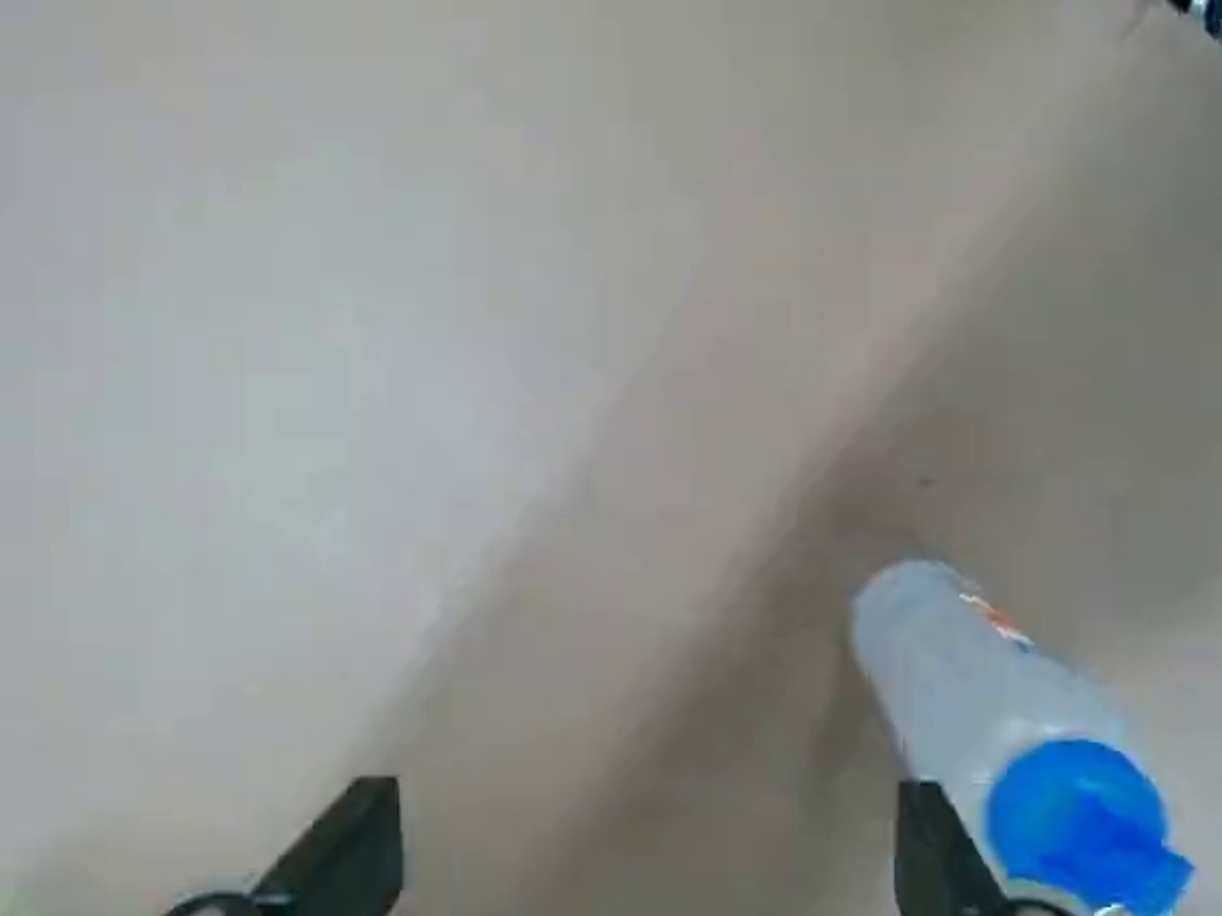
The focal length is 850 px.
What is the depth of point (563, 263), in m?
0.498
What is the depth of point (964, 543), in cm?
53.4
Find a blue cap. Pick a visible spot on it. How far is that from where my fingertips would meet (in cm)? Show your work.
Where the fingertips would meet: at (653, 793), depth ≈ 15.6 cm
Blue cap: at (1073, 817), depth ≈ 28.4 cm
Forward = object depth − fingertip depth = 28.4 − 15.6 = 12.8 cm
Right of the fingertips ≈ 13.6 cm
Down from the fingertips ≈ 5.0 cm
Total distance = √(forward² + right² + down²) = √(12.8² + 13.6² + 5.0²) = 19.3 cm
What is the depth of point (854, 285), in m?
0.503
